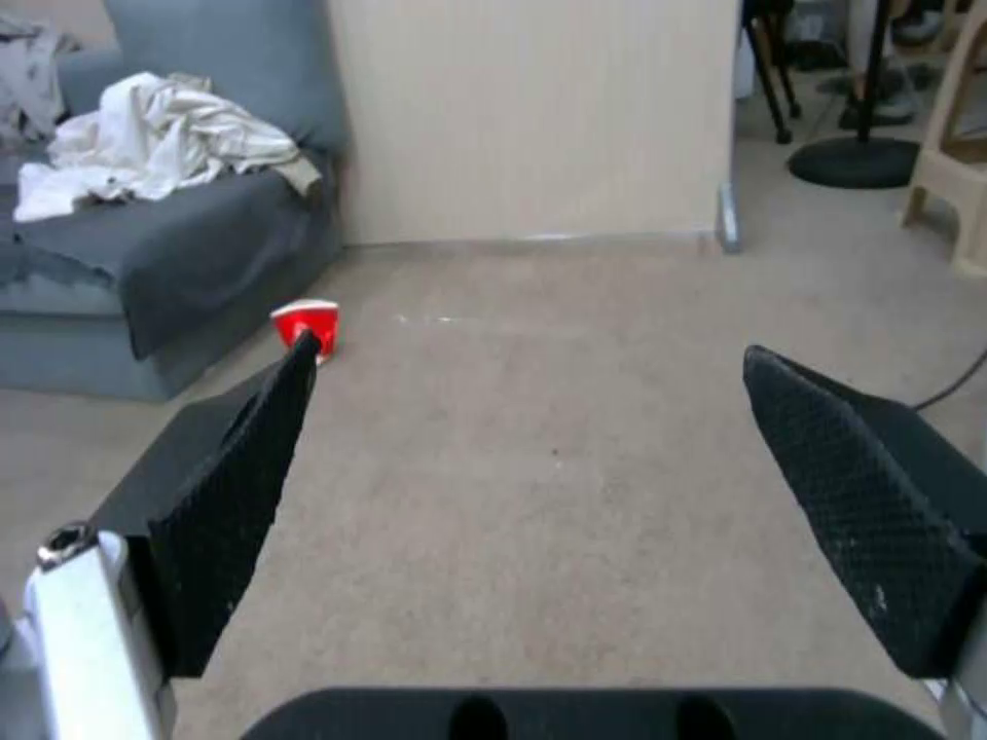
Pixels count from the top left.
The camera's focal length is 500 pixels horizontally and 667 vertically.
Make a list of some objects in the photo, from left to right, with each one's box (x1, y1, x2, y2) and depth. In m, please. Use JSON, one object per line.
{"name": "gray sofa", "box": [0, 0, 345, 400], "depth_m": 0.958}
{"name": "gray cloth", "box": [0, 166, 333, 359], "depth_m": 1.037}
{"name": "white cloth", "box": [14, 72, 300, 222], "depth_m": 1.253}
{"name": "beige partition panel", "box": [14, 0, 736, 243], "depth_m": 1.424}
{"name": "gray cushion", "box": [105, 0, 345, 153], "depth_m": 1.352}
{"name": "red paper cup", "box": [270, 299, 339, 364], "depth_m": 1.108}
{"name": "black round stand base", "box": [789, 137, 919, 189], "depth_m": 1.539}
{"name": "beige plastic stool", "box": [903, 0, 987, 276], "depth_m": 1.094}

